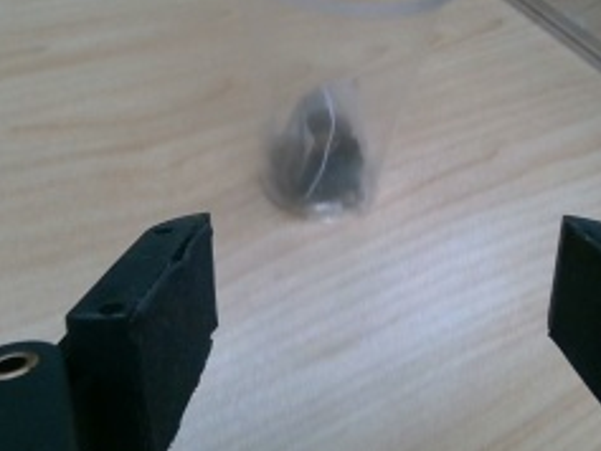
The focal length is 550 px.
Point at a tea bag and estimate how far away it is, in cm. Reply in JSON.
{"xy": [320, 153], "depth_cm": 18.7}
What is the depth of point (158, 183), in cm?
21.9
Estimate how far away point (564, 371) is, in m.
0.18
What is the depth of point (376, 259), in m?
0.20
